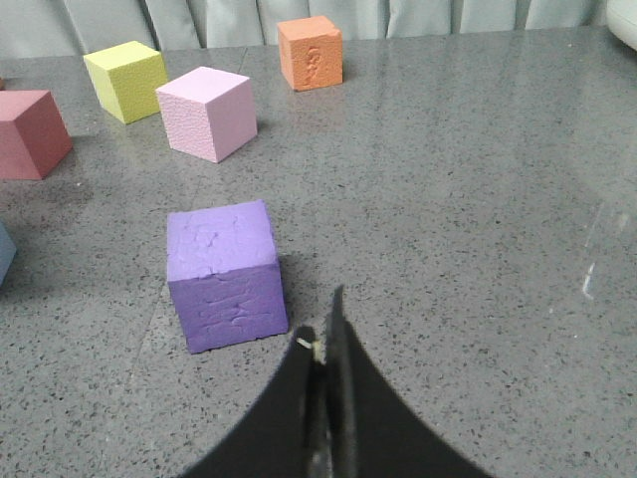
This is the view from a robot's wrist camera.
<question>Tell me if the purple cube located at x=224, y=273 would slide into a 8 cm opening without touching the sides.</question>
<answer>Yes.</answer>
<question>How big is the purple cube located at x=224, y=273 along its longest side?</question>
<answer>8.1 cm, roughly.</answer>
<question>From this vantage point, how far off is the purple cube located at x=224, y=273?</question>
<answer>It's 25.7 cm away.</answer>
